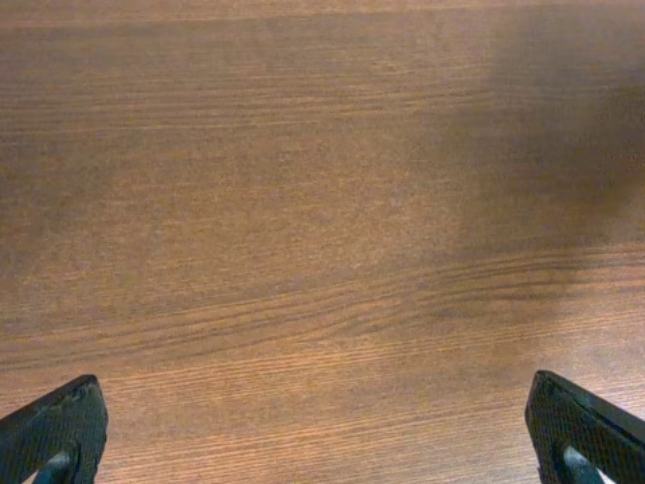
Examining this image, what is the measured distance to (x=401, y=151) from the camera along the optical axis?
35.0 centimetres

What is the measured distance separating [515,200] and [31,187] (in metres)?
0.36

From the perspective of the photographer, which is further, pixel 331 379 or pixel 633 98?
pixel 633 98

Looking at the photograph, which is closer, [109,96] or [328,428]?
[328,428]

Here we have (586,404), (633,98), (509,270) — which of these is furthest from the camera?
(633,98)

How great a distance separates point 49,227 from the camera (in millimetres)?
304

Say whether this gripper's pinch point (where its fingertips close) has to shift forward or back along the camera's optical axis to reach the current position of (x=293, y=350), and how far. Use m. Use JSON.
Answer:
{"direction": "forward", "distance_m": 0.202}

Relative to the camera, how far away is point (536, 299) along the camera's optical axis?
1.066 feet

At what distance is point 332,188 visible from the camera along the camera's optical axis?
33.4cm

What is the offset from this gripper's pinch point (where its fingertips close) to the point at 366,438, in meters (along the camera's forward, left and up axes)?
(0.190, -0.030, -0.095)

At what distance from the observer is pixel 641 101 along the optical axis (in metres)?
0.39

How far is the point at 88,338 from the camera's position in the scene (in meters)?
0.29

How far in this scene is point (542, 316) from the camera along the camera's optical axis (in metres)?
0.32

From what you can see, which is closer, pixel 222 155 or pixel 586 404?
pixel 586 404

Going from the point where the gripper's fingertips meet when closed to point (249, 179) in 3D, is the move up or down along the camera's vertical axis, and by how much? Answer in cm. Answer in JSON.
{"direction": "up", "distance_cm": 8.1}

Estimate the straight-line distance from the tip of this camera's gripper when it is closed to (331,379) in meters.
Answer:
0.21

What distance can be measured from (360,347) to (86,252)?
0.662 feet

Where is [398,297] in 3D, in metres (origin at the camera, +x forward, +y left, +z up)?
(0.315, -0.055, -0.040)

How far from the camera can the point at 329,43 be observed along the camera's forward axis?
0.37 m

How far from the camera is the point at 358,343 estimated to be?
0.30 metres

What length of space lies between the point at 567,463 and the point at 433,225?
0.26 metres

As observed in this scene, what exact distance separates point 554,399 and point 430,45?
0.36 metres

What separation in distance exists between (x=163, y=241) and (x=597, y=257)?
0.33 metres

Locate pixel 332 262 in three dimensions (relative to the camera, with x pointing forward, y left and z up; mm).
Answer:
(317, -7, -15)

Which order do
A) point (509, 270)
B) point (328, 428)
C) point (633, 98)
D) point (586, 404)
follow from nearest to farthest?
point (586, 404)
point (328, 428)
point (509, 270)
point (633, 98)

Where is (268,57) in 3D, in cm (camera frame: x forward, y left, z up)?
(36.2, 4.5, 15.4)

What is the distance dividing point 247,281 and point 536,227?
22.7 centimetres
